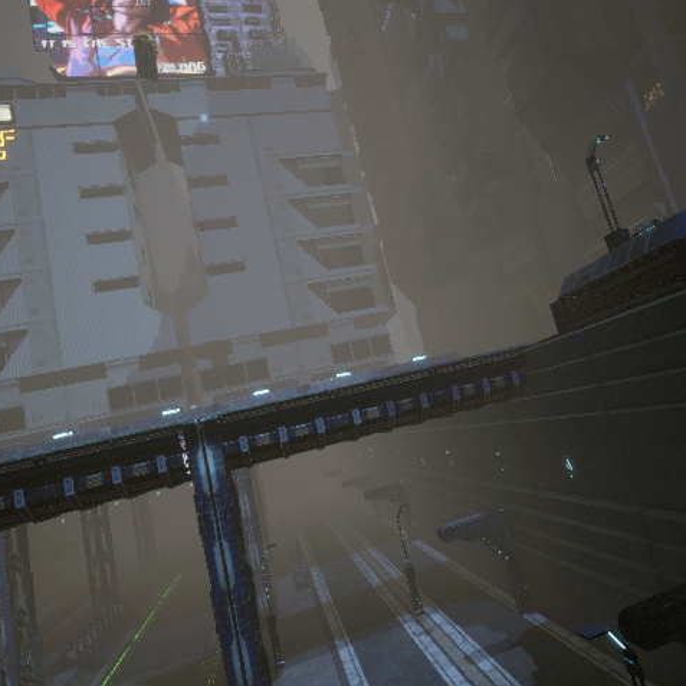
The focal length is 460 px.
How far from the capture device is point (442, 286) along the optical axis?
5524cm

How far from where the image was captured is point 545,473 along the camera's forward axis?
61.6ft

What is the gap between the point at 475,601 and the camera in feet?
79.6

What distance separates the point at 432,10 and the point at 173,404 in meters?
48.5

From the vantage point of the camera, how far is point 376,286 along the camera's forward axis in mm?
64490

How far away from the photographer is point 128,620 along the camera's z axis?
39895 millimetres

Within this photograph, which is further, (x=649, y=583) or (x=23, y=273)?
(x=23, y=273)

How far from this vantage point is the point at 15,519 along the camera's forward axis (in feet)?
49.0

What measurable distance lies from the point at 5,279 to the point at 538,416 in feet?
194

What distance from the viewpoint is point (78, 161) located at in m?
58.8

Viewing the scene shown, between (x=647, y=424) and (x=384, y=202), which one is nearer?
(x=647, y=424)

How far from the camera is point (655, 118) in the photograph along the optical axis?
2617 cm

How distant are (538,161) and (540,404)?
27460 mm

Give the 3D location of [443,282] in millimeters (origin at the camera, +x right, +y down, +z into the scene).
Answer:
(12030, -7116, 53407)

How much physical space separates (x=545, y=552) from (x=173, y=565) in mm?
47997

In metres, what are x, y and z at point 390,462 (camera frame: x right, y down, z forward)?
(4.69, 11.40, 43.76)

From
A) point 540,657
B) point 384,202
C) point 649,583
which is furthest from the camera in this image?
point 384,202

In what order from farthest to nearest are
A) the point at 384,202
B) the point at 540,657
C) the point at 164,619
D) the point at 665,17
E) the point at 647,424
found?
the point at 384,202 > the point at 164,619 > the point at 665,17 > the point at 540,657 > the point at 647,424

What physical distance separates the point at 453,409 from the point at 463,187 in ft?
105

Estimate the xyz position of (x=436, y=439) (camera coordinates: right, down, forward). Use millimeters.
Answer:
(6265, 6351, 29960)

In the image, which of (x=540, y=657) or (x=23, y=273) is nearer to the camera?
(x=540, y=657)

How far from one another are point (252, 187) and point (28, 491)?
174ft

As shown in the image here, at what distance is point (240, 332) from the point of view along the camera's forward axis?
57.2 meters
